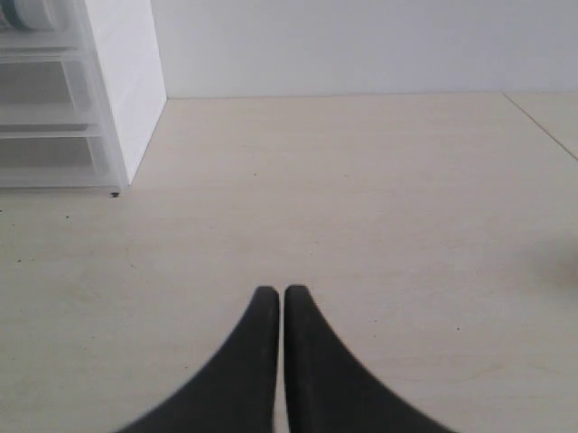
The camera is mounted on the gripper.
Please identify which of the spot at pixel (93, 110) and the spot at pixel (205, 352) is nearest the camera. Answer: The spot at pixel (205, 352).
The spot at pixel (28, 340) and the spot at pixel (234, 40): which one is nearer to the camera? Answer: The spot at pixel (28, 340).
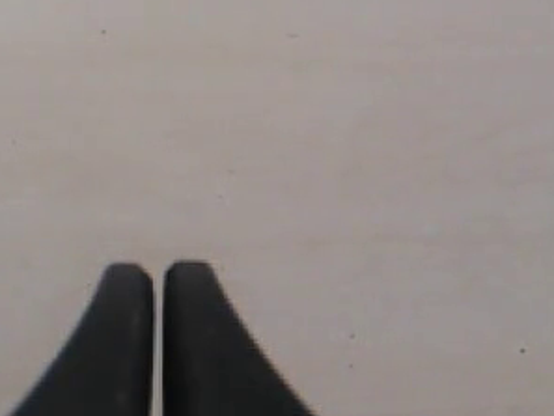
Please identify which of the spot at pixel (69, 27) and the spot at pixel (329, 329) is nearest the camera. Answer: The spot at pixel (329, 329).
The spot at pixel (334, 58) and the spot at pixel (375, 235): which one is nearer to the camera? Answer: The spot at pixel (375, 235).
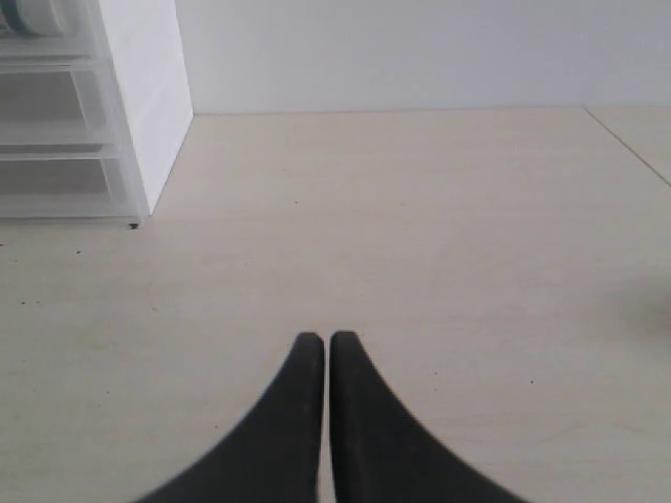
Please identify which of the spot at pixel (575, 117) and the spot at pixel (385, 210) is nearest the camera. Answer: The spot at pixel (385, 210).
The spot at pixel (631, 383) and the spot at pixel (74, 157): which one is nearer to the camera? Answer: The spot at pixel (631, 383).
